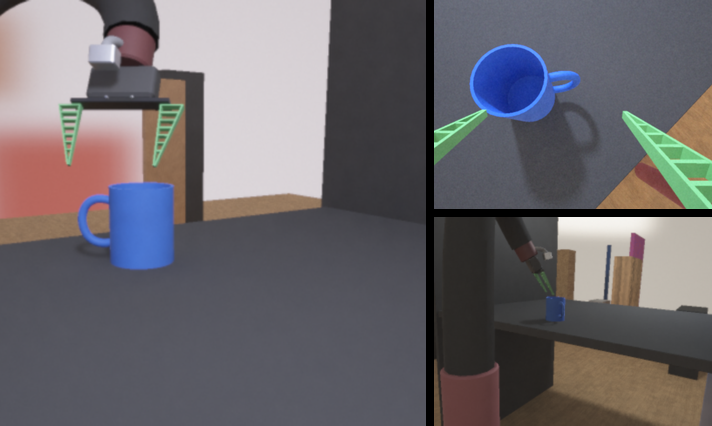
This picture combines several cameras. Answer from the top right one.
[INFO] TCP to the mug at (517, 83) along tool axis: 0.119 metres.
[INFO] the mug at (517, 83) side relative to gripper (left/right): Left.
